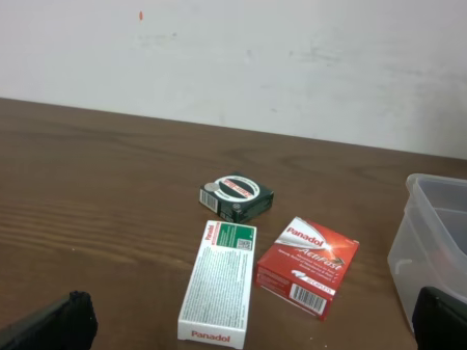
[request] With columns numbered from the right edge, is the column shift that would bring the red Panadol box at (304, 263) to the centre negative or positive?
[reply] Positive.
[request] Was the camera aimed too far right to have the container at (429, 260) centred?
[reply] No.
